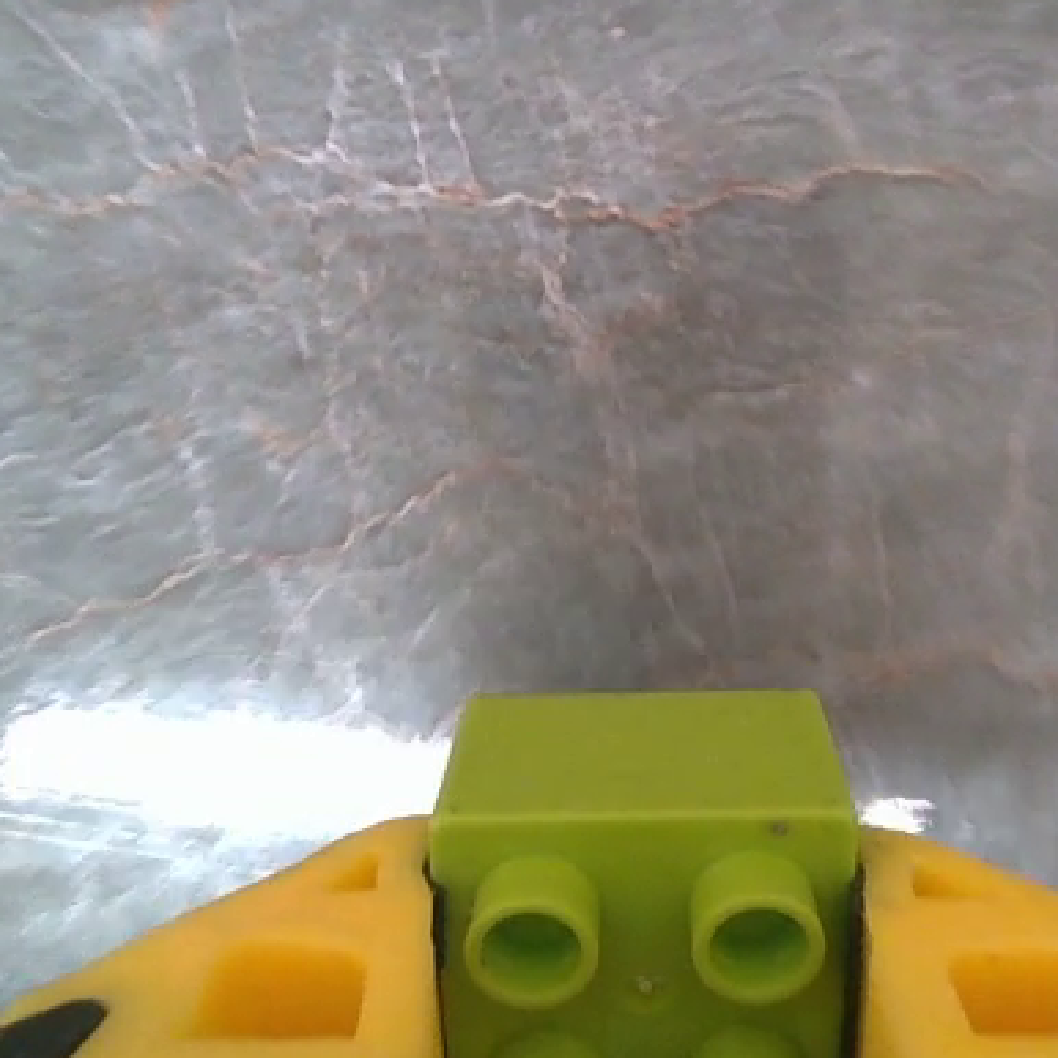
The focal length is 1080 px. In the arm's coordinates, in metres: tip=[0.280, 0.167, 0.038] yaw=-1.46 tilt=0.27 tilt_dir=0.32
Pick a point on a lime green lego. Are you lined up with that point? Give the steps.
Lime green lego: pixel (642, 859)
Spot straight below the gripper: (667, 884)
Gap right in the image: about -0.001 m
Gap up in the image: about 0.011 m
Image right, in the arm's axes = (cos(yaw), sin(yaw)) = (cos(-1.46), sin(-1.46)) = (0.111, -0.994)
Image up, in the arm's axes = (-sin(yaw), cos(yaw)) = (0.994, 0.111)
Move = gap right * image right + gap up * image up = -0.001 * (0.111, -0.994) + 0.011 * (0.994, 0.111) = (0.011, 0.002) m
New position = tip + move = (0.280, 0.167) + (0.011, 0.002) = (0.291, 0.169) m
Distance to move = sqrt(0.011^2 + 0.002^2) = 0.011 m
Lined up (within 0.02 m)? 0.011 < 0.02, so yes
